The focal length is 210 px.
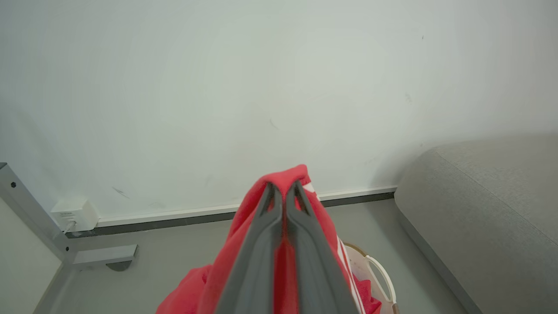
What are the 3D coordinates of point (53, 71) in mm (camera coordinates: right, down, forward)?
(-499, -208, 441)

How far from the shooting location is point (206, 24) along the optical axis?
0.455 meters

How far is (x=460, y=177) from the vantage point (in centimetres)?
52.9

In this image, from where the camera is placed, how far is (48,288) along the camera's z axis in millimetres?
487

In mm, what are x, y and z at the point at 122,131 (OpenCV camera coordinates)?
(-409, -89, 545)

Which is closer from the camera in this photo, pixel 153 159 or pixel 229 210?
pixel 153 159

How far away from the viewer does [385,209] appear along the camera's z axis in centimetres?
86.3

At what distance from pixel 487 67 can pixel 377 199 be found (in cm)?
57.8

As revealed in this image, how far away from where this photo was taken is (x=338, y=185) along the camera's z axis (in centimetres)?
81.5

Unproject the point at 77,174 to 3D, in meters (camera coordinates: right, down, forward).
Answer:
(-0.576, 0.025, 0.585)

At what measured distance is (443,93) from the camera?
2.196 feet

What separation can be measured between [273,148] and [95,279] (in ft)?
2.131

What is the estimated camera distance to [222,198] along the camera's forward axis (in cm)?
73.6

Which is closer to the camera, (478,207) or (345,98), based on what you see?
(478,207)

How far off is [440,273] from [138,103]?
939 mm

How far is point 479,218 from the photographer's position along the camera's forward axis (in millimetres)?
470

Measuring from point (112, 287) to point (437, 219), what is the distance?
0.925 meters

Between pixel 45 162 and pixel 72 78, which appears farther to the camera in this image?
pixel 45 162

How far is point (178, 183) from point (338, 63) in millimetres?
583

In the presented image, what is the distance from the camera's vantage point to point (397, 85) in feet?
2.043

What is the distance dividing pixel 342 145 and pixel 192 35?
0.523 meters
